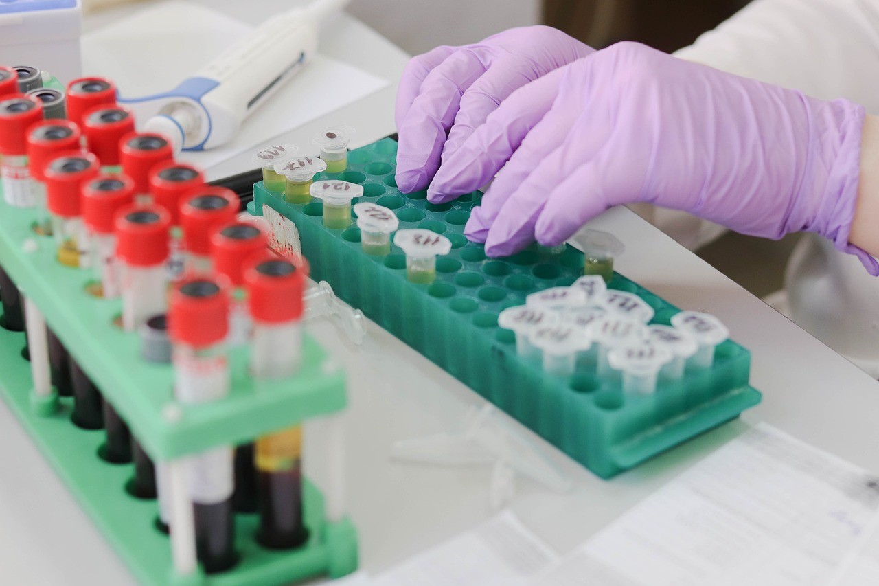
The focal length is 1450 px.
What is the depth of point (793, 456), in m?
0.553
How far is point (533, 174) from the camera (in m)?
0.604
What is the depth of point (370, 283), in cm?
61.2
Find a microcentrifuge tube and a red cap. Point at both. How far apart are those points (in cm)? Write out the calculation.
Microcentrifuge tube: pixel (702, 334), depth: about 54.7 cm
Red cap: pixel (198, 312), depth: about 43.7 cm
Offset across the image: about 17.2 cm
Depth offset = 54.7 - 43.7 = 11.0 cm
Distance = sqrt(offset across the image^2 + depth offset^2) = sqrt(17.2^2 + 11.0^2) = 20.4 cm
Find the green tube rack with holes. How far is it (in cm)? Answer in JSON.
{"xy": [489, 345], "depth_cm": 56.0}
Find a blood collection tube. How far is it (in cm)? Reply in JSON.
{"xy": [204, 387], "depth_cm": 44.5}
